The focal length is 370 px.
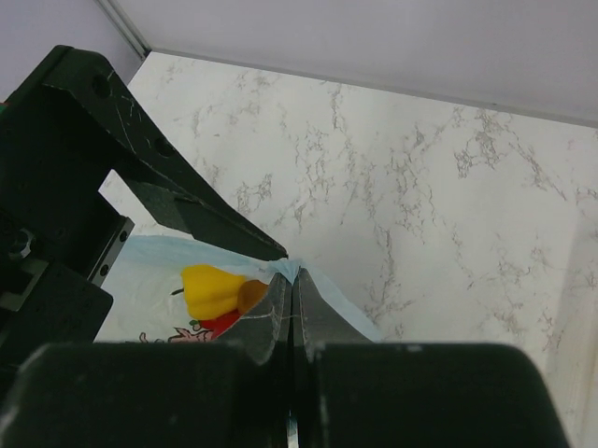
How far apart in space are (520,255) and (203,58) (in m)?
0.729

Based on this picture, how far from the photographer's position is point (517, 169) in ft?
1.800

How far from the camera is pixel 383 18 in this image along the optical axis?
21.71 inches

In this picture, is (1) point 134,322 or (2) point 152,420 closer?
(2) point 152,420

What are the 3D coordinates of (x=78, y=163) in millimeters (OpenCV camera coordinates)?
(-87, -24, 145)

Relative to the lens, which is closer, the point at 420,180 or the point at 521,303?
the point at 521,303

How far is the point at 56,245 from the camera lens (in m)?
0.144

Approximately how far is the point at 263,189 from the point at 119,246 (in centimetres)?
45.8

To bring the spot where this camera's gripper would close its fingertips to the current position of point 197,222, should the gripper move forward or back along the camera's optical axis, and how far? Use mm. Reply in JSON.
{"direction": "forward", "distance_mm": 30}

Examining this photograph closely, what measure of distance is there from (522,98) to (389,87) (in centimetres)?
21.6

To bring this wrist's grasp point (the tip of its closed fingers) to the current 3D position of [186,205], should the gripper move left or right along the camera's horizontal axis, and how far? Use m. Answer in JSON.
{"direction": "left", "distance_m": 0.049}

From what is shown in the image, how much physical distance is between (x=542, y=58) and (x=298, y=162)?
0.388 metres

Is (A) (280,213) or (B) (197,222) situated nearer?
(B) (197,222)

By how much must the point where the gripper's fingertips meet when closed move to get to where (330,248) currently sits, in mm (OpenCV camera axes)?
(53, 16, 420)

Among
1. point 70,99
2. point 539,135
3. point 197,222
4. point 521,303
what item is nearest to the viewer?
point 70,99

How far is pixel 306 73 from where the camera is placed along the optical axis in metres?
0.720

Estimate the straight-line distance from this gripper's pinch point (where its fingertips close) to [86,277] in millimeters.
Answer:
101

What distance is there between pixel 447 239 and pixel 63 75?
512 mm

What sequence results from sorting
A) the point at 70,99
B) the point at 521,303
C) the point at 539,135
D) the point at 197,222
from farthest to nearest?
the point at 539,135 > the point at 521,303 > the point at 197,222 > the point at 70,99

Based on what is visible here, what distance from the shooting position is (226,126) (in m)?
0.713

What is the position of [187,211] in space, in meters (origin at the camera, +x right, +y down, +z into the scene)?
(-0.052, -0.006, 0.173)

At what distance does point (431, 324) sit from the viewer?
1.621ft

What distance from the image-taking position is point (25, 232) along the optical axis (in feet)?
0.464

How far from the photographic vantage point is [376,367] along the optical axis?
1.27 inches

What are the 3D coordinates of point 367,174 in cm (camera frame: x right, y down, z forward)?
(11.6, -8.4, 60.3)

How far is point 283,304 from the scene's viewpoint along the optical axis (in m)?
0.102

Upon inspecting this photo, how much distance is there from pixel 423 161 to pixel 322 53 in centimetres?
27.6
